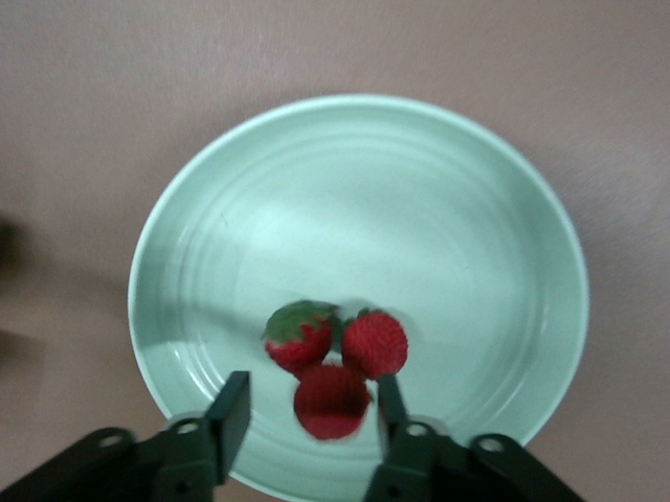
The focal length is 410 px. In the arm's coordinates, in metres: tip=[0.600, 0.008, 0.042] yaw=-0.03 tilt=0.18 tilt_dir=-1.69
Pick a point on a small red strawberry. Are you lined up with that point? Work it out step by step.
Small red strawberry: pixel (331, 400)
Where the gripper would land: (312, 408)
Error right in the image ≈ 0.008 m
Error up in the image ≈ 0.004 m
Image right, in the arm's axes = (cos(yaw), sin(yaw)) = (cos(-0.03), sin(-0.03)) = (1.000, -0.030)
Image up, in the arm's axes = (-sin(yaw), cos(yaw)) = (0.030, 1.000)
Move = error right × image right + error up × image up = 0.008 × (1.000, -0.030) + 0.004 × (0.030, 1.000) = (0.008, 0.004) m
Goal = tip + move = (0.600, 0.008) + (0.008, 0.004) = (0.608, 0.012) m
Length of the move = √(0.008² + 0.004²) = 0.009 m
Lined up (within 0.02 m)? 0.009 < 0.02, so yes
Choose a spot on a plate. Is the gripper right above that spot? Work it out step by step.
Plate: pixel (354, 201)
Where the gripper would land: (312, 408)
Error right in the image ≈ 0.019 m
Error up in the image ≈ 0.079 m
Image right, in the arm's axes = (cos(yaw), sin(yaw)) = (cos(-0.03), sin(-0.03)) = (1.000, -0.030)
Image up, in the arm's axes = (-sin(yaw), cos(yaw)) = (0.030, 1.000)
Move = error right × image right + error up × image up = 0.019 × (1.000, -0.030) + 0.079 × (0.030, 1.000) = (0.021, 0.078) m
Goal = tip + move = (0.600, 0.008) + (0.021, 0.078) = (0.621, 0.086) m
Length of the move = √(0.021² + 0.078²) = 0.081 m
Lined up (within 0.02 m)? 0.081 ≥ 0.02, so no
